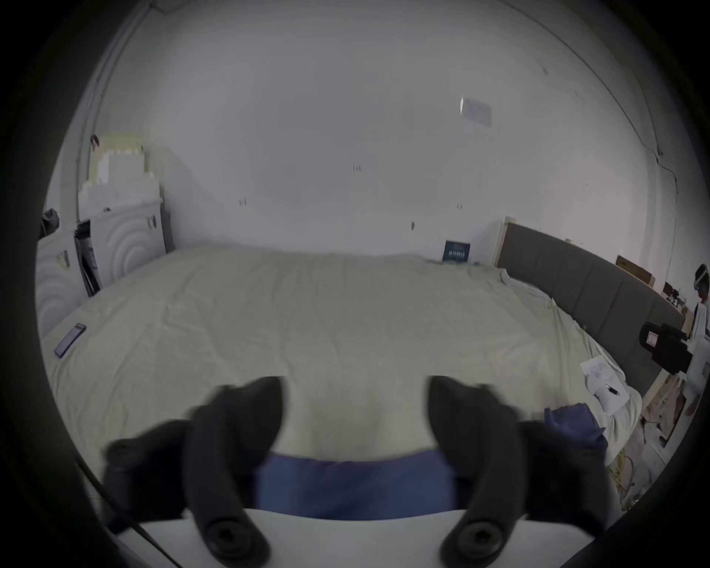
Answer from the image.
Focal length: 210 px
How much further away from here is pixel (314,184) than pixel (261,337)?
582 mm
Where along the depth axis is pixel (482,222), counting from the camera?
1105 mm
What's the camera depth reading for pixel (413,362)?
416 mm
the depth at pixel (524,374)?
368 mm
Depth of pixel (276,249) minus depth of pixel (456,316)?
571 mm
